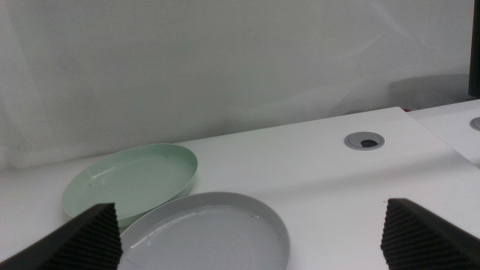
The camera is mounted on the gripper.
- Find: distance between gripper tips and the grey bowl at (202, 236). Use millimeters. Digits only.
= 270
